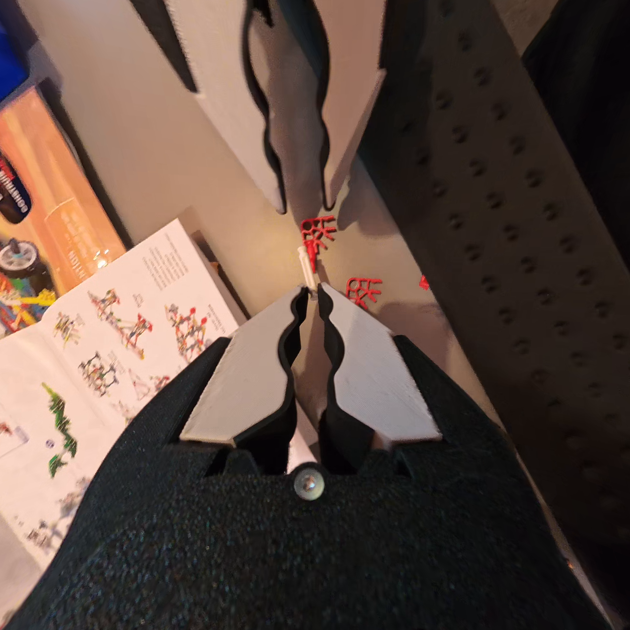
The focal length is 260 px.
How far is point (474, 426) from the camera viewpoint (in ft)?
0.216

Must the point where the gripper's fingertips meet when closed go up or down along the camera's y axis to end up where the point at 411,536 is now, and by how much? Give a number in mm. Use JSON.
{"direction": "down", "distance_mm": 53}

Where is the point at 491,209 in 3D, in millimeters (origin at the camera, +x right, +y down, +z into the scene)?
(104, -63, 156)

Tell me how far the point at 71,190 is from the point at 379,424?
251mm

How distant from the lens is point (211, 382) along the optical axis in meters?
0.077

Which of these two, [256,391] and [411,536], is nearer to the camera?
[411,536]

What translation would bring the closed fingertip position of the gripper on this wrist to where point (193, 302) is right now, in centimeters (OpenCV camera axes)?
(-8.2, 0.7, 2.7)

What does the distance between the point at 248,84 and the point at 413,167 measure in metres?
0.103

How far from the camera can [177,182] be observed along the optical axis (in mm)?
195

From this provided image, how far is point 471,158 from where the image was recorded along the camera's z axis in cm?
15.5

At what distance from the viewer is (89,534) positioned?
4.8 cm

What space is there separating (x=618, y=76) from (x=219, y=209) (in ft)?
0.857

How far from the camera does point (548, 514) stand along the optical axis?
0.620 ft

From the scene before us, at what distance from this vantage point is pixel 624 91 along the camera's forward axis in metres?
0.155

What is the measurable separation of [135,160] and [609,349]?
13.31 inches

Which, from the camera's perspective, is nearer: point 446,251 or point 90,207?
point 446,251

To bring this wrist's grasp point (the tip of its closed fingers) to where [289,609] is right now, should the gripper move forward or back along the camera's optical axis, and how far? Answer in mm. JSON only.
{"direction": "back", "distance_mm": 114}

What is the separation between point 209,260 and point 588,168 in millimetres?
267

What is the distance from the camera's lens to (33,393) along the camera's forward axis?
204 mm

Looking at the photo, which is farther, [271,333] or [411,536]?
[271,333]

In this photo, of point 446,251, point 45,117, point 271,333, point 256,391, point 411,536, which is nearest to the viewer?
point 411,536

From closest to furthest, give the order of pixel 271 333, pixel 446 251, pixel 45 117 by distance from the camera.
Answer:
1. pixel 271 333
2. pixel 446 251
3. pixel 45 117

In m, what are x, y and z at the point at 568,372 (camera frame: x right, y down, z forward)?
(0.153, 0.035, 0.160)

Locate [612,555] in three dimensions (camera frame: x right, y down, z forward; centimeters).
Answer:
(19.0, 15.3, 16.9)

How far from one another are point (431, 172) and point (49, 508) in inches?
15.37

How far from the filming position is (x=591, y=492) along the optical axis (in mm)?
166

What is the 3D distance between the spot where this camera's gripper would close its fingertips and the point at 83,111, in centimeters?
22.5
